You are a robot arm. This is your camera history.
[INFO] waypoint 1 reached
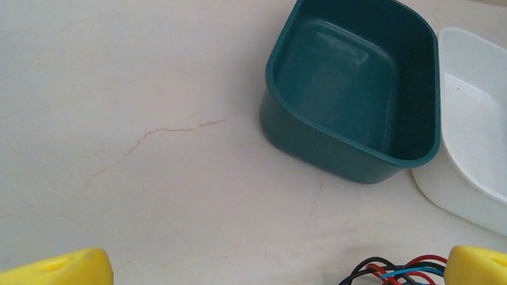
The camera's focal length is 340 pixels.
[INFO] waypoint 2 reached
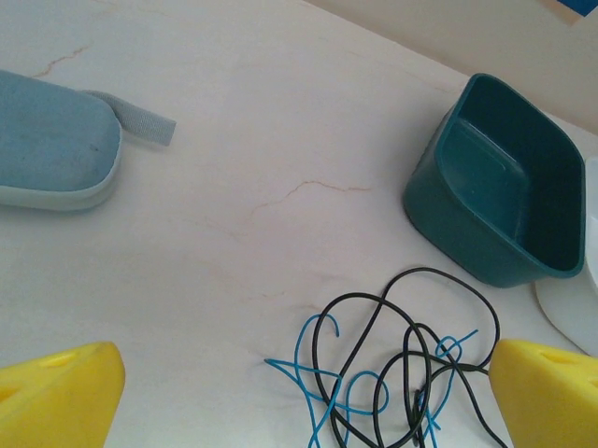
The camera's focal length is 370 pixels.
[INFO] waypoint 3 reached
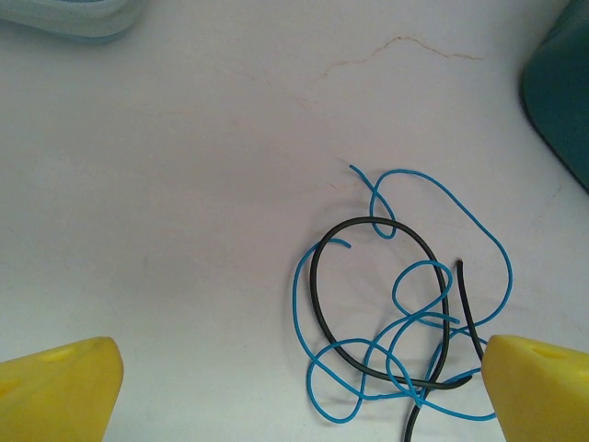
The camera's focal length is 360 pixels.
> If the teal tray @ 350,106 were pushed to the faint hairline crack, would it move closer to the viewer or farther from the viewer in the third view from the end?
closer
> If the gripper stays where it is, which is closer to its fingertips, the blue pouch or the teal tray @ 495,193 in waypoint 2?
the blue pouch
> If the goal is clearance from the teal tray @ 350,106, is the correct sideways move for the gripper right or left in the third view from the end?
left
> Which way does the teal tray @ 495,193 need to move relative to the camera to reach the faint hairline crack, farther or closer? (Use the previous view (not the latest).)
closer
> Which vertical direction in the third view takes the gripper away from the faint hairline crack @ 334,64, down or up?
down
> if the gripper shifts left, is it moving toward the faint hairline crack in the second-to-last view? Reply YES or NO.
YES
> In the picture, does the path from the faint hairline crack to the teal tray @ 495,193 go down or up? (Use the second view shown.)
down
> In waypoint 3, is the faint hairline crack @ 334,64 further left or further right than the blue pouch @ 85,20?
right
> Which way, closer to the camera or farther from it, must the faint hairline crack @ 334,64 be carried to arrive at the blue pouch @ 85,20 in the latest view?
closer
